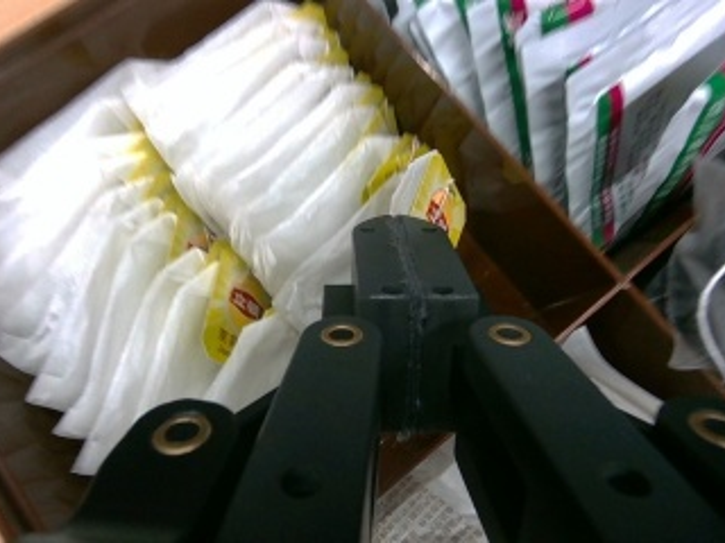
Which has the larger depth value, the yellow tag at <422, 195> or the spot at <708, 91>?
yellow tag at <422, 195>
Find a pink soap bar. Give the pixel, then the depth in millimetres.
Not in frame.
